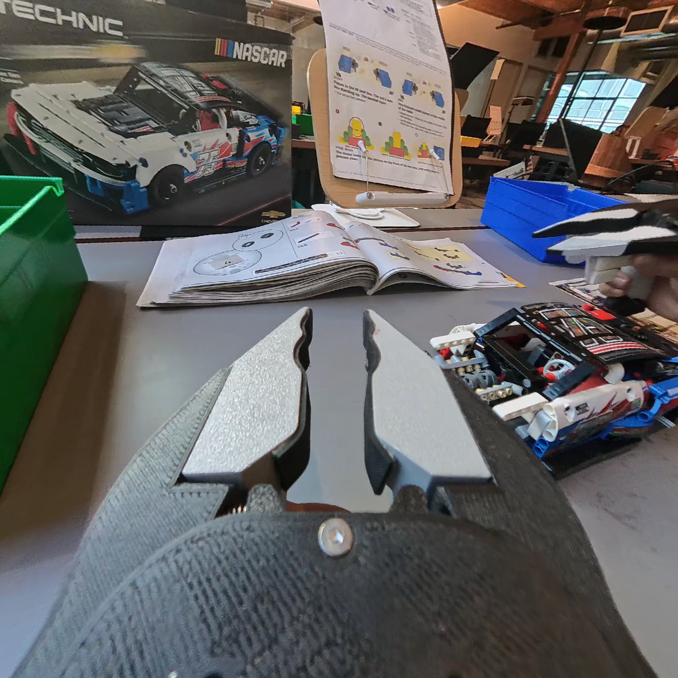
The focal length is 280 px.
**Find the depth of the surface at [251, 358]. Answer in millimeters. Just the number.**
98

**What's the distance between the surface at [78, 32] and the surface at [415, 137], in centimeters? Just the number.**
49.9

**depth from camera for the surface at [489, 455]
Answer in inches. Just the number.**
2.7

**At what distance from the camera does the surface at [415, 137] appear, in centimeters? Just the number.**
54.5

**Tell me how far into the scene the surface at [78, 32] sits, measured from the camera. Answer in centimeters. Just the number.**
33.5

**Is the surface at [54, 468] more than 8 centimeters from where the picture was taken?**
yes

